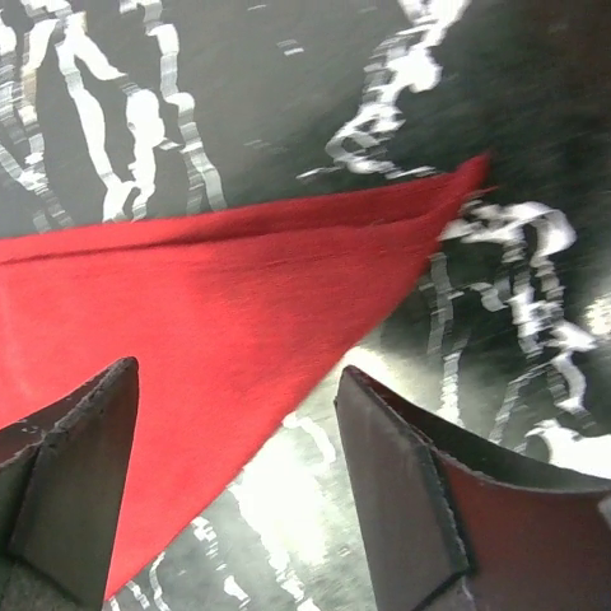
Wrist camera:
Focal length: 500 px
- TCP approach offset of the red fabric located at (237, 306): 39 mm
